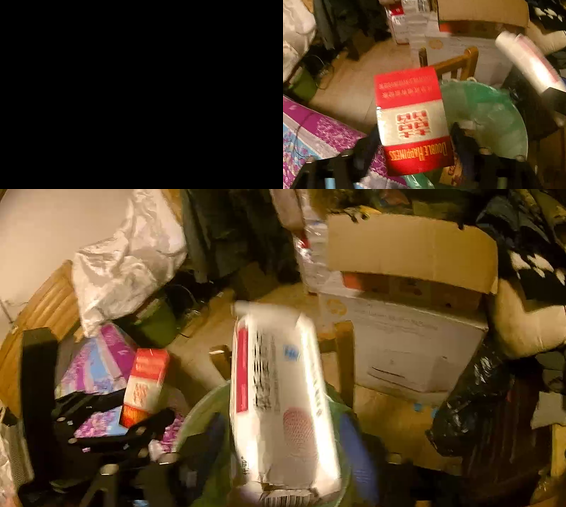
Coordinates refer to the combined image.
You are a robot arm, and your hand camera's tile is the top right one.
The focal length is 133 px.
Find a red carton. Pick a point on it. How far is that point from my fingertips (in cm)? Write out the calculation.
Where the fingertips would meet: at (416, 128), depth ≈ 13.1 cm
Red carton: at (411, 119), depth ≈ 10.4 cm
Ahead = object depth - fingertip depth = 10.4 - 13.1 = -2.7 cm
Right of the fingertips ≈ -0.4 cm
Down from the fingertips ≈ -1.4 cm
Total distance = sqrt(ahead^2 + right^2 + down^2) = sqrt((-2.7)^2 + (-0.4)^2 + (-1.4)^2) = 3.1 cm
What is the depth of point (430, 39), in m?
0.581
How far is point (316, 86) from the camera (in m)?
1.086
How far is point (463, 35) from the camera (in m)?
0.538
